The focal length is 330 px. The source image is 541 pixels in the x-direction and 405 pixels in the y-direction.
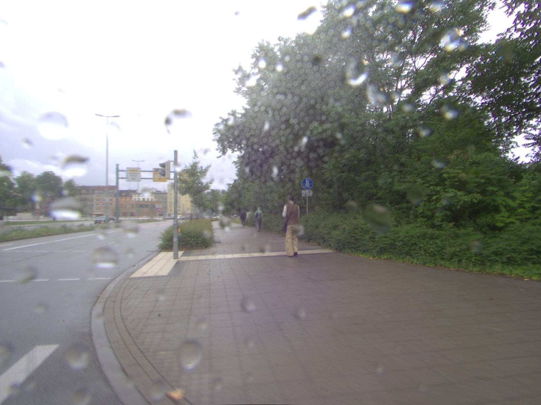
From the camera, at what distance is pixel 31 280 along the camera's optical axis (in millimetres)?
7241

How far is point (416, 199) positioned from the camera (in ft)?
32.6

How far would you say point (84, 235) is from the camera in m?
21.5

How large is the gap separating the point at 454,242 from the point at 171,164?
8581mm

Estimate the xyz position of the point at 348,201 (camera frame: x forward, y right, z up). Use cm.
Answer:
(1394, 324, 3)

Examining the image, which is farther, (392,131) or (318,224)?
(318,224)

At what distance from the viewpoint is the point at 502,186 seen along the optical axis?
27.6 feet

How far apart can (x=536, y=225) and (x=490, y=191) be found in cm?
116

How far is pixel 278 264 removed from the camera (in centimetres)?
930

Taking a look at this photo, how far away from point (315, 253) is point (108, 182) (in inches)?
1287

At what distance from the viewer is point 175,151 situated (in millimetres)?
10944

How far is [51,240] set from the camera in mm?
17680

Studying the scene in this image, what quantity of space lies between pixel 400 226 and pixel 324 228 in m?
3.86

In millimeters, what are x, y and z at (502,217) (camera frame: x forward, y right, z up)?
(7956, 5406, -338)

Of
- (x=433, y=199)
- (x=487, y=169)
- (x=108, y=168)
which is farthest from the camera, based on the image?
(x=108, y=168)

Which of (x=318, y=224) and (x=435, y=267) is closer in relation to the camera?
(x=435, y=267)

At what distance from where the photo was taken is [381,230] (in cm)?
1006

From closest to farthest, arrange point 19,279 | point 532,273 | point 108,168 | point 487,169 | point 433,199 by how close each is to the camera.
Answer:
point 532,273 → point 19,279 → point 487,169 → point 433,199 → point 108,168

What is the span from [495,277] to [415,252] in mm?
1755

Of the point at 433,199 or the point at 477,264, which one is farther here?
the point at 433,199

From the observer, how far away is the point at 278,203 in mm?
23802

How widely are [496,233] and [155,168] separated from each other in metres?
40.9

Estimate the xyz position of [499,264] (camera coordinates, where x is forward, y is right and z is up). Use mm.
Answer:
(7403, 4965, -1301)
